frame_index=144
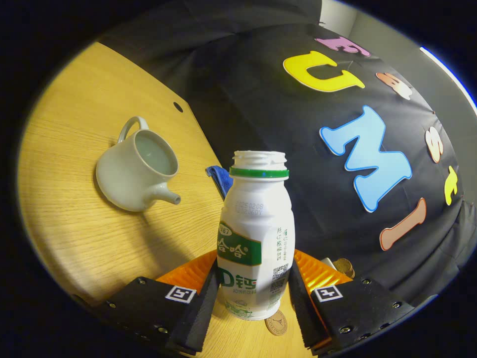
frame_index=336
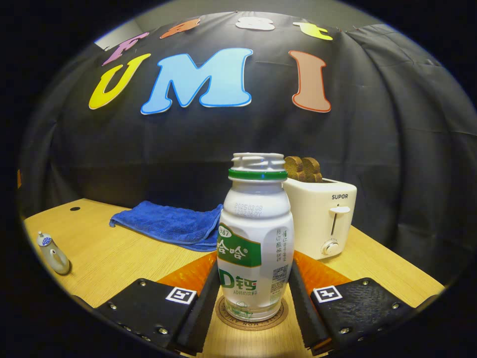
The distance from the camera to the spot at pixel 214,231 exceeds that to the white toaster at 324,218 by 136 millimetres.
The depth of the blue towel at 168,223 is 364 millimetres.
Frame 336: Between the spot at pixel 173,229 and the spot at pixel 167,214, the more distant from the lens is the spot at pixel 167,214.
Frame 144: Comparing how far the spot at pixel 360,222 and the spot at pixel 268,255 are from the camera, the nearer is the spot at pixel 268,255.
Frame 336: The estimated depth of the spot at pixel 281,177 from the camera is 92 millimetres.
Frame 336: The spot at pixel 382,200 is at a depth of 378 millimetres.
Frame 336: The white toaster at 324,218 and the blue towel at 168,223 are 353 millimetres apart.
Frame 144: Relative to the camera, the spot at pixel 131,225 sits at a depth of 151 millimetres.
